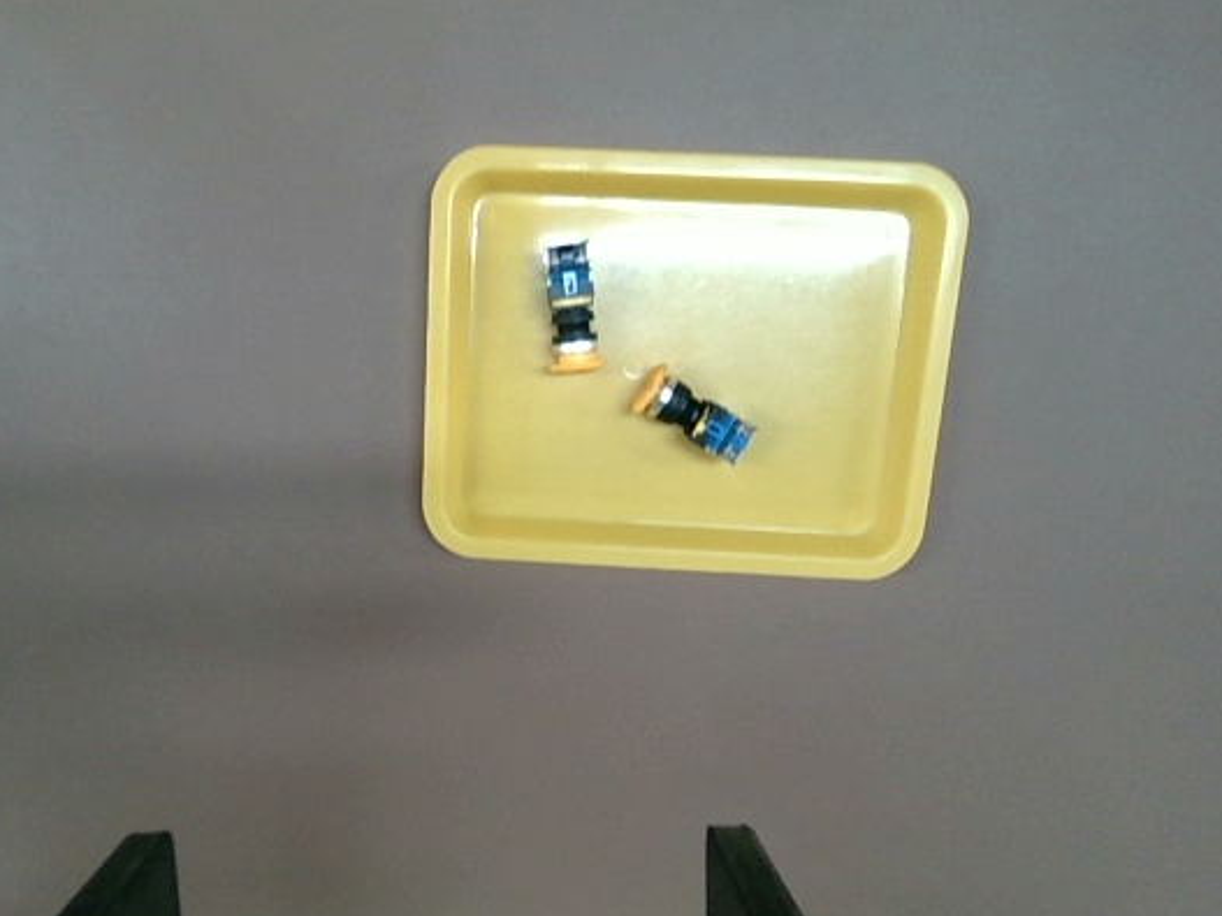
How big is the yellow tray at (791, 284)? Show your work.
True size: about 33.3 cm
Edges: (428, 352), (945, 373)
Size in the image = sqrt((945 - 428)^2 + (373 - 352)^2) = 517 px
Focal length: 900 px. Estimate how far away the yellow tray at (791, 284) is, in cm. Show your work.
Depth = focal length * true size / size in the image = 900 * 33.3 / 517 = 58.0 cm
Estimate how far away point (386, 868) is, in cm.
68.8
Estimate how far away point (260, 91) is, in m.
0.581
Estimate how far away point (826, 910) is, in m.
0.674
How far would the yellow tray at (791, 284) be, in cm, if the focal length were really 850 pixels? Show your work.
Depth = focal length * true size / size in the image = 850 * 33.3 / 517 = 54.7 cm
